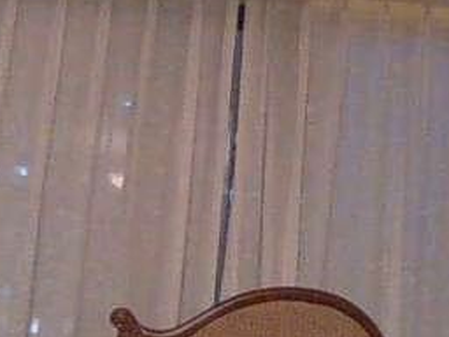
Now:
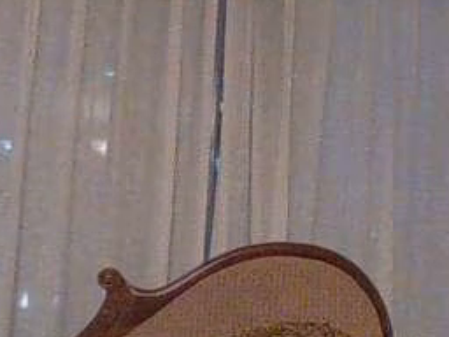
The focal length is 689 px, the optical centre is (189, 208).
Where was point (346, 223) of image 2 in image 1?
[356, 266]
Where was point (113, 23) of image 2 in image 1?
[132, 66]
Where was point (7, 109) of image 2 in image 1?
[27, 147]
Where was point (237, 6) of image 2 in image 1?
[253, 51]
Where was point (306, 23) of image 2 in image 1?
[319, 70]
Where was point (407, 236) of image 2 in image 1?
[416, 280]
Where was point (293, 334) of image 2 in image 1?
out of view
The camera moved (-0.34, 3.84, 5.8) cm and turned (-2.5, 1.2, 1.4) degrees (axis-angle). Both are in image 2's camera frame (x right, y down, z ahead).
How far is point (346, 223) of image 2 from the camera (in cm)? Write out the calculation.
Match in image 1: (356, 266)
Lens distortion: small
Without the rotation = (356, 266) rotated by (2.5, -1.2, -1.4) degrees = (341, 232)
Shift in y = 232 - 223 = 9 px, too small to triangulate
Estimated depth ≈ 267.9 cm
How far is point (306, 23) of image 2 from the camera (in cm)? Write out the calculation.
Match in image 1: (319, 70)
Lens distortion: small
Without the rotation = (319, 70) rotated by (2.5, -1.2, -1.4) degrees = (302, 36)
Shift in y = 36 - 23 = 13 px
Pixels from centre = 36 - 208 = -172 px
Depth = (focal length * move down - pixels from centre * move ahead) / shift = (689 * 3.84 - (-172) * 5.8) / 13 = (2645.76 - (-997.6)) / 13 = 3643.36 / 13 = 280.3 cm
